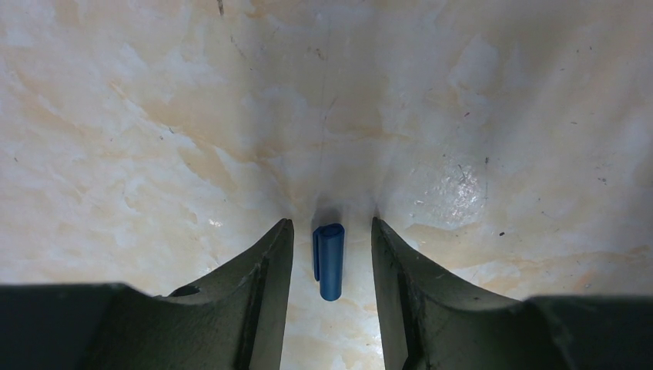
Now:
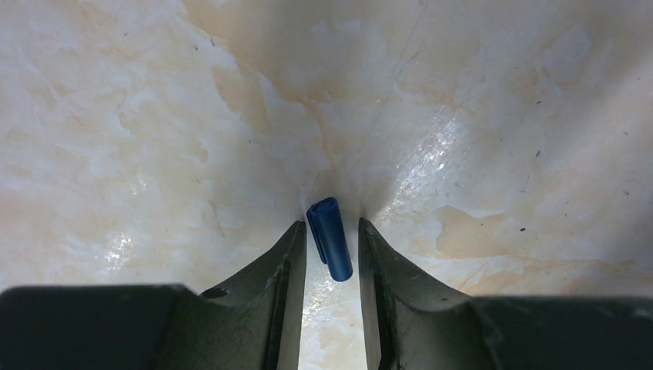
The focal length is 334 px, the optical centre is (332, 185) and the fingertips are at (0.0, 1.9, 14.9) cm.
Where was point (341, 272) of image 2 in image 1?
[332, 291]
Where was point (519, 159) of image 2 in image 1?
[469, 169]
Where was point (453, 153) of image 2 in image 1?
[401, 176]
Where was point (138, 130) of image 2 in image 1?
[141, 208]
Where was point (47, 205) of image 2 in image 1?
[97, 274]
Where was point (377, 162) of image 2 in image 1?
[334, 197]
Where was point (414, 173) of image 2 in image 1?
[371, 200]
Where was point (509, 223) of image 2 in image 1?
[485, 229]
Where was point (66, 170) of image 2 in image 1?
[102, 246]
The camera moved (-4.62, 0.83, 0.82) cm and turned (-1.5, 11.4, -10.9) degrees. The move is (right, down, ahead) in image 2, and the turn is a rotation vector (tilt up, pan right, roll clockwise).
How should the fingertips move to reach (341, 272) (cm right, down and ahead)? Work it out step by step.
Match in image 1: (332, 291)
Lens distortion: small
Corrected for the turn = (332, 291) rotated by (1.5, -11.4, 10.9) degrees = (245, 276)
Shift in x = 245 - 341 = -96 px
Pixels from centre = 245 - 332 = -87 px
Depth = (focal length × move right - pixels from centre × move ahead) / shift = (334 × (-4.62) - (-87) × 0.82) / (-96) = (-1543.08 - (-71.34)) / (-96) = -1471.74 / (-96) = 15.3 cm
Right of the camera = (x - centre x) × depth / focal length = (341 - 332) × 15.3 / 334 = 0.4 cm
Down from the camera = (y - centre y) × depth / focal length = (272 - 185) × 15.3 / 334 = 4.0 cm
From the fingertips = (right, down, depth) - fingertips = (0.4, 4.0, 15.3) - (0.0, 1.9, 14.9) = (0.4, 2.1, 0.4) cm
Between the fingers? maybe
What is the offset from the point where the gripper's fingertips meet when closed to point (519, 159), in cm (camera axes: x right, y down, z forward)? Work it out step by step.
Match in image 1: (469, 169)
Lens distortion: small
Corrected for the turn = (469, 169) rotated by (1.5, -11.4, 10.9) degrees = (398, 180)
Shift in x = 398 - 519 = -121 px
Pixels from centre = 398 - 332 = 66 px
Depth = (focal length × move right - pixels from centre × move ahead) / shift = (334 × (-4.62) - 66 × 0.82) / (-121) = (-1543.08 - 54.12) / (-121) = -1597.2 / (-121) = 13.2 cm
Right of the camera = (x - centre x) × depth / focal length = (519 - 332) × 13.2 / 334 = 7.4 cm
Down from the camera = (y - centre y) × depth / focal length = (159 - 185) × 13.2 / 334 = -1.0 cm
From the fingertips = (right, down, depth) - fingertips = (7.4, -1.0, 13.2) - (0.0, 1.9, 14.9) = (7.4, -2.9, -1.7) cm
Between the fingers? no
